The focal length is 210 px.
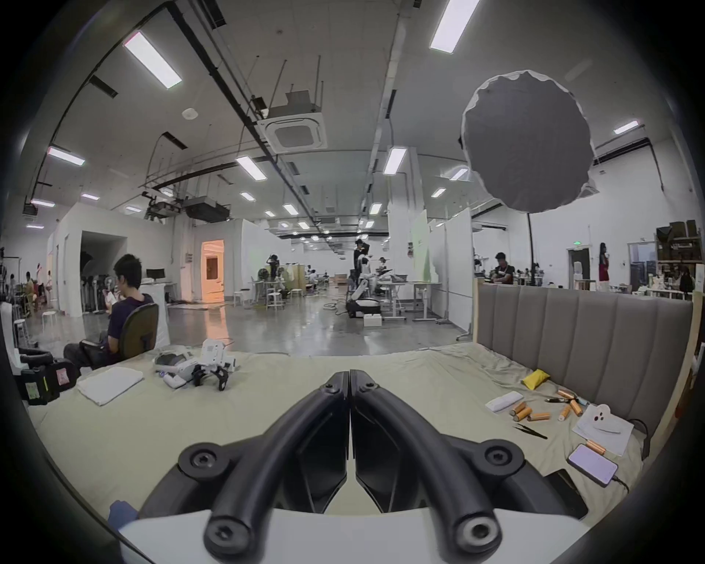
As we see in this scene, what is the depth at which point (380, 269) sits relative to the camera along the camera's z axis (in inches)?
171.12

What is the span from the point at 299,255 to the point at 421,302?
4.619 metres

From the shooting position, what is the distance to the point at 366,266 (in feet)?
13.672

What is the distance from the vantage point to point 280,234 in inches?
300.88

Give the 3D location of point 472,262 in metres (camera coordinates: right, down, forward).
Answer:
(1.573, -0.258, 2.439)

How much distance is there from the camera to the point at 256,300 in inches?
245.42

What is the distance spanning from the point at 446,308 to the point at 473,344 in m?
2.596

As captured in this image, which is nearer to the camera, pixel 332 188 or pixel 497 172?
pixel 497 172

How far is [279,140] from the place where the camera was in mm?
2940

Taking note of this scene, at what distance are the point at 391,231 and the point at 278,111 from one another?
173.38 inches

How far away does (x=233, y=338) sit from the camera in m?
2.822

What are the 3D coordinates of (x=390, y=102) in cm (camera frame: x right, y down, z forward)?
(86.8, -409.1, 352.9)

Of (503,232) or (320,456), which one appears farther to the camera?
(503,232)

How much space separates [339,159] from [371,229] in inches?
109.26

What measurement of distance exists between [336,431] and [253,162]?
16.553ft

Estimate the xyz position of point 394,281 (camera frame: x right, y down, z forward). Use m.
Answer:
(0.850, -0.013, 4.139)

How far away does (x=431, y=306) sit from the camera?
13.773ft

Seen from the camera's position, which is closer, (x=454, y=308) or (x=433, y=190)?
(x=454, y=308)

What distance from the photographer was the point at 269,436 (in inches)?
2.07

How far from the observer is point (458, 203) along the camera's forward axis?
7.339 meters

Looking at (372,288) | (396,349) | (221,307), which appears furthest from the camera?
(221,307)

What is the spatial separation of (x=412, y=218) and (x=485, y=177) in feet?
17.354

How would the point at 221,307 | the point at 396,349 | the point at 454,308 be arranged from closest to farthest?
1. the point at 396,349
2. the point at 454,308
3. the point at 221,307
